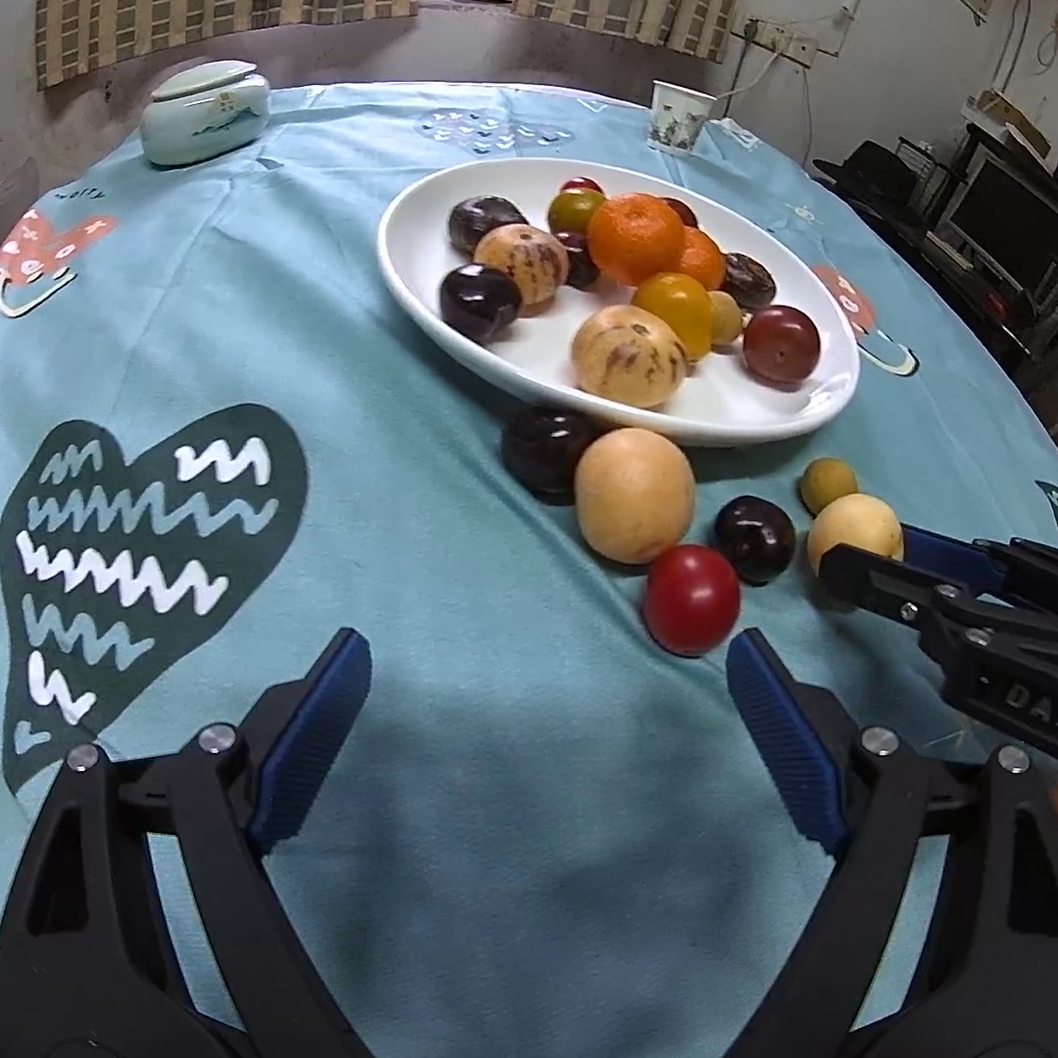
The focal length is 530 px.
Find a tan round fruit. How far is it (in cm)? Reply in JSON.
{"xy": [634, 483], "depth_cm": 15.1}
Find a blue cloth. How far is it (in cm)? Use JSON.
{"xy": [549, 848], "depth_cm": 11.5}
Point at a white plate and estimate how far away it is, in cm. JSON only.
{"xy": [719, 405], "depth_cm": 22.5}
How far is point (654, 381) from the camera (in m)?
0.19
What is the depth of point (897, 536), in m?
0.15
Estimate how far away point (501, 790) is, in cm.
12.3
